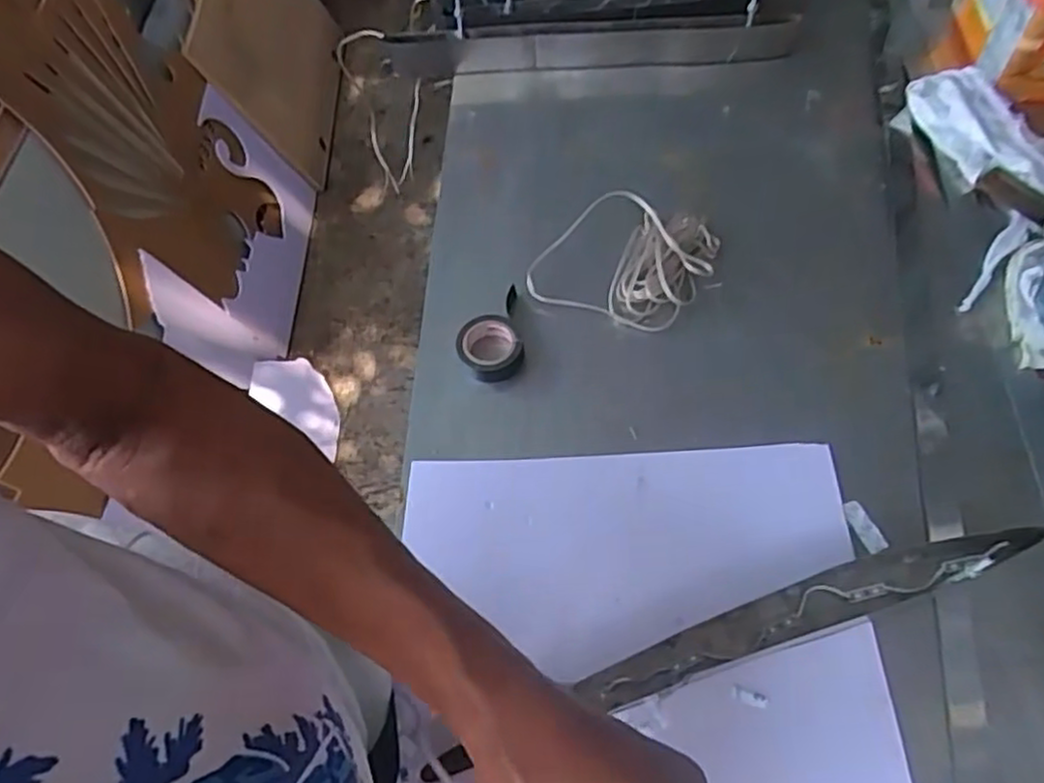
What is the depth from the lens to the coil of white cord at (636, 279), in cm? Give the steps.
Edge pixels: (539, 253), (696, 296)
True size across the view ~ 13.9 cm
Size in pixels = sqrt((696 - 539)**2 + (296 - 253)**2) = 163 px
Focal length ~ 720 px
Depth = focal length * true size / size in pixels = 720 * 13.9 / 163 = 61.4 cm
